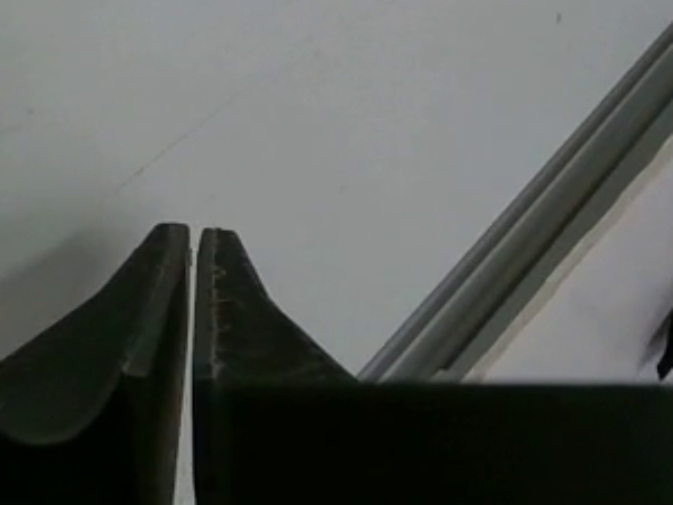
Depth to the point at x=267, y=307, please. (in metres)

Around 0.107 m

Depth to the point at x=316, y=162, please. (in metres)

Around 0.210 m

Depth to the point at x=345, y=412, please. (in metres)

Around 0.036 m

